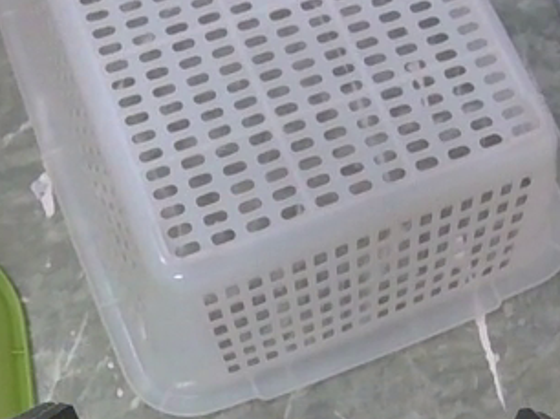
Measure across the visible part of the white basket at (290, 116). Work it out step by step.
Real span ≈ 25.4 cm
Edges: (49, 173), (495, 17)
Span in the image = √((495 - 49)² + (173 - 17)²) = 472 px
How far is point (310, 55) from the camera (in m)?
0.361
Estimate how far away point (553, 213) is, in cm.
45.2
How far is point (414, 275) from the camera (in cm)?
39.4
